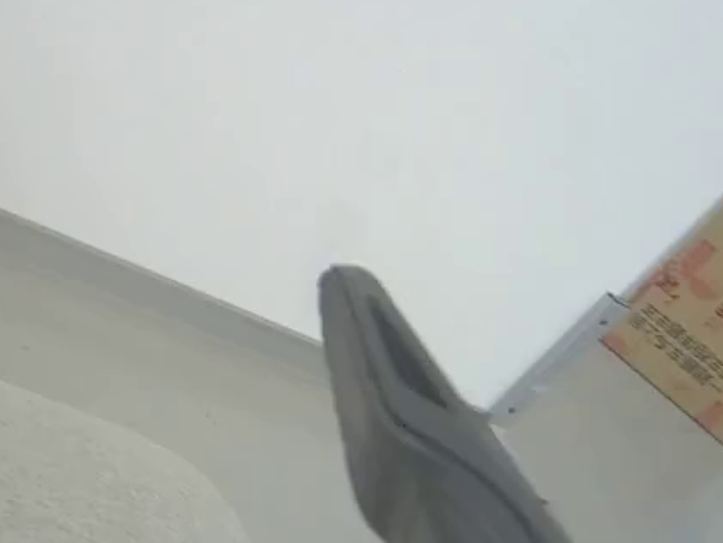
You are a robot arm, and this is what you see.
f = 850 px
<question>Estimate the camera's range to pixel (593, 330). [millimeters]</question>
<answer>Around 1439 millimeters.</answer>
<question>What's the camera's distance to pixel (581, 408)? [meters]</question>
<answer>1.97 meters.</answer>
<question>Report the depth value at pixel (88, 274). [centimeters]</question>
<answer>Roughly 116 centimeters.</answer>
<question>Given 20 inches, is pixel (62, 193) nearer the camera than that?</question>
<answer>no</answer>
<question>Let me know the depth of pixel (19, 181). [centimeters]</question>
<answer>It's about 104 centimeters away.</answer>
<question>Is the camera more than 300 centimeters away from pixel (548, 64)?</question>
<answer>no</answer>
